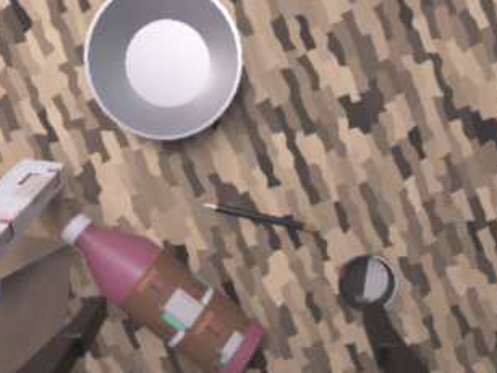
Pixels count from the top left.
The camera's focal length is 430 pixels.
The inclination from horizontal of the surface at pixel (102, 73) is 39 deg.
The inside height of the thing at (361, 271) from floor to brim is 1.3 cm.
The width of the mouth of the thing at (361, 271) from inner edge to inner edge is 5.5 cm.
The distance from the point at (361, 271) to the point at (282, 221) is 9.7 cm.
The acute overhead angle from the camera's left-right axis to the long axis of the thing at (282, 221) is 12 deg.
